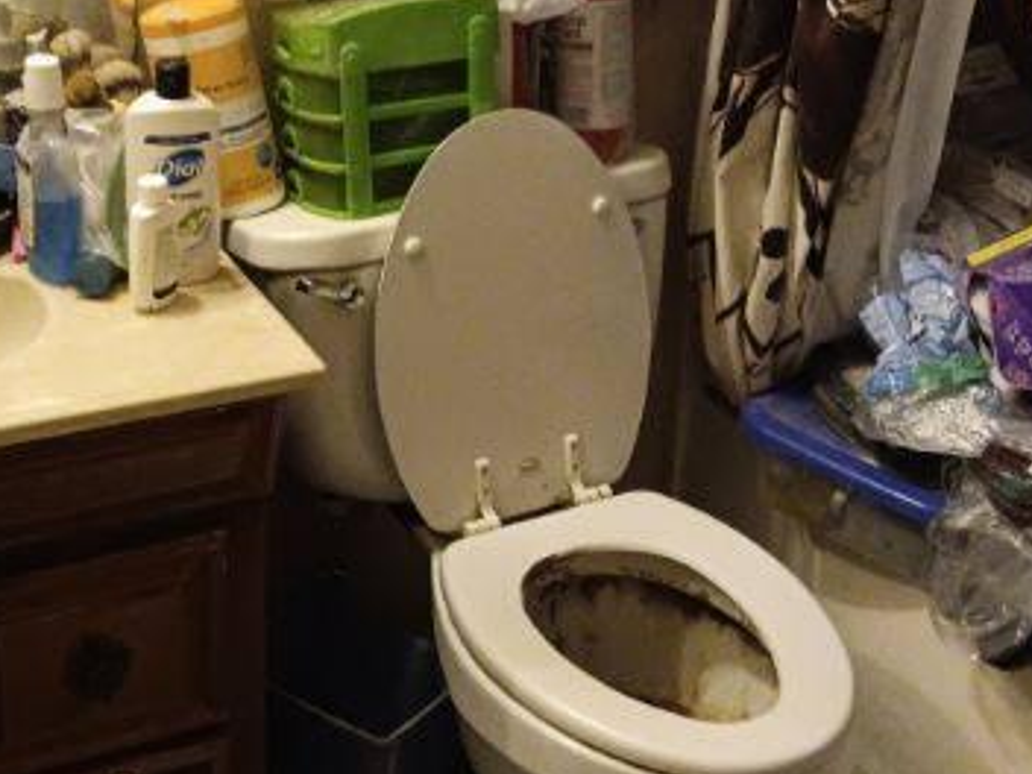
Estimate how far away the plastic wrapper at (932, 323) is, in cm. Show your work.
Endpoints: (924, 248), (924, 397)
True size ≈ 16.6 cm
Size in pixels = 397 − 248 = 149 px
Focal length ≈ 1590 px
Distance = focal length × true size ÷ size in pixels = 1590 × 16.6 ÷ 149 = 177.1 cm
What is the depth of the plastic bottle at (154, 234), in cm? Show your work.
Endpoints: (152, 173), (155, 312)
True size ≈ 12.6 cm
Size in pixels = √((155 − 152)² + (312 − 173)²) = 139 px
Distance = focal length × true size ÷ size in pixels = 1590 × 12.6 ÷ 139 = 144.1 cm
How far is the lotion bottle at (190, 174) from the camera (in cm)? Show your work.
Endpoints: (173, 55), (182, 285)
True size ≈ 21.1 cm
Size in pixels = √((182 − 173)² + (285 − 55)²) = 230 px
Distance = focal length × true size ÷ size in pixels = 1590 × 21.1 ÷ 230 = 145.9 cm
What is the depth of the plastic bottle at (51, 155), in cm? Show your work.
Endpoints: (41, 51), (55, 288)
True size ≈ 22.2 cm
Size in pixels = √((55 − 41)² + (288 − 51)²) = 237 px
Distance = focal length × true size ÷ size in pixels = 1590 × 22.2 ÷ 237 = 148.9 cm
